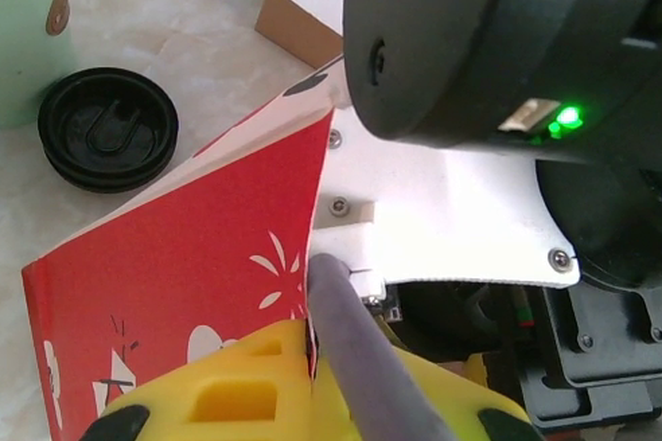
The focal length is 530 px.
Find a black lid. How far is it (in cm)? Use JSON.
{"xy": [108, 123], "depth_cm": 37.5}
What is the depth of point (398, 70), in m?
0.065
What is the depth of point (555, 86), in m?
0.054
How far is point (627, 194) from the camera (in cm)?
11.9
